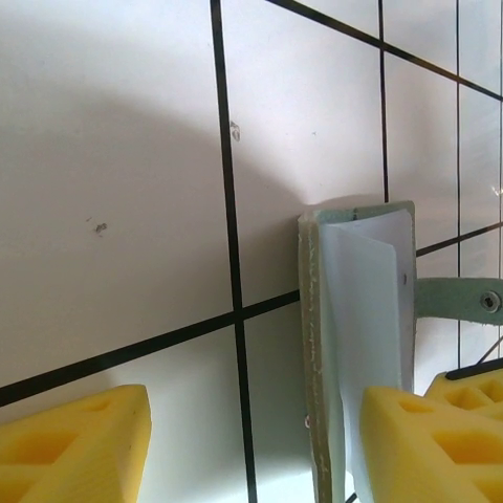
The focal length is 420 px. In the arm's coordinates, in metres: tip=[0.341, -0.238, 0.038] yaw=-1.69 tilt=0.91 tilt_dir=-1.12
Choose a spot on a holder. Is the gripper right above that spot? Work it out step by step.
Holder: pixel (362, 314)
Going straight down, the gripper lands at: (178, 377)
Offset right in the picture ~ 0.043 m
Offset up in the picture ~ 0.015 m
Picture right, in the arm's axes = (cos(yaw), sin(yaw)) = (cos(-1.69), sin(-1.69)) = (-0.119, -0.993)
Picture up, in the arm's axes = (-sin(yaw), cos(yaw)) = (0.993, -0.119)
Move = offset right * picture right + offset up * picture up = 0.043 * (-0.119, -0.993) + 0.015 * (0.993, -0.119) = (0.010, -0.044) m
Target = tip + move = (0.341, -0.238) + (0.010, -0.044) = (0.351, -0.282) m
Length of the move = sqrt(0.010**2 + (-0.044)**2) = 0.045 m
Lined up (within 0.02 m)? 0.045 >= 0.02, so no
